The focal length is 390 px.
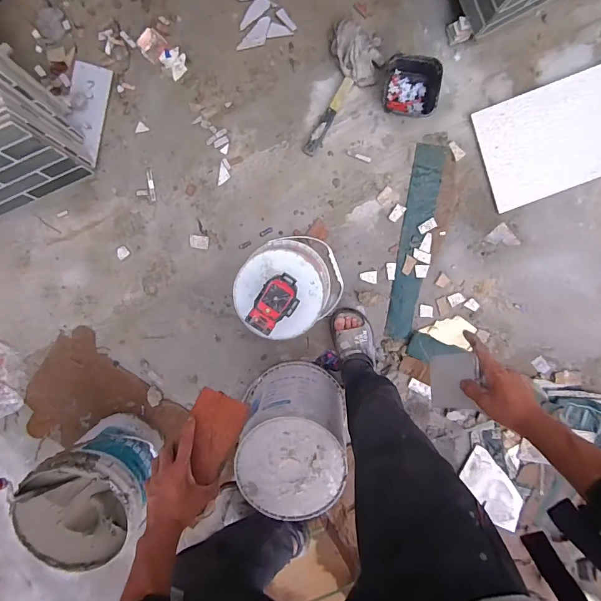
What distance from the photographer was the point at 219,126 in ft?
3.753

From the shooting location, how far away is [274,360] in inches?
48.96

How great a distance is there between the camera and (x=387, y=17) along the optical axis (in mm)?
1112

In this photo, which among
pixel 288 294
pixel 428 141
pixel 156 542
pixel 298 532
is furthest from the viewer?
pixel 428 141

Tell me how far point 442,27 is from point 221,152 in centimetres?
72.8

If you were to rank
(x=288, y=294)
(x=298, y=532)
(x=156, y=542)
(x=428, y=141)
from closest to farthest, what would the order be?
(x=156, y=542)
(x=288, y=294)
(x=298, y=532)
(x=428, y=141)

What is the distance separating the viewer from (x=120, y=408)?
1283 mm

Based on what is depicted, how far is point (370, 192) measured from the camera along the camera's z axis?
117.7 cm

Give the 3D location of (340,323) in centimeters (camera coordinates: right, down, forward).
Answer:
(12.2, 7.2, 118.3)

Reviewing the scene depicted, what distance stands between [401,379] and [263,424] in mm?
554

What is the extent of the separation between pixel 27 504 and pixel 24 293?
25.91 inches

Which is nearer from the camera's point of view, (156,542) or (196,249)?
(156,542)

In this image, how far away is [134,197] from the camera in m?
1.182

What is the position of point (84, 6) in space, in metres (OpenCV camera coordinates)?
(-0.621, -0.845, 1.107)

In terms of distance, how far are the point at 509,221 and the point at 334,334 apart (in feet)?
2.095

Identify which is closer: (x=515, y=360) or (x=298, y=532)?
(x=298, y=532)

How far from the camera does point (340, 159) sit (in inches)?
45.67

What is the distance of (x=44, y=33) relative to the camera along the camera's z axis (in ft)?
3.760

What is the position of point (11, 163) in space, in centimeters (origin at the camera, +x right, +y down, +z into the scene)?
(-75.6, -35.8, 100.8)

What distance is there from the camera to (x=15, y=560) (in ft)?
4.770

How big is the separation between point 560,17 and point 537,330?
89.4 cm

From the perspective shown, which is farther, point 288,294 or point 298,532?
point 298,532

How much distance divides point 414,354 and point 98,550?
3.466ft
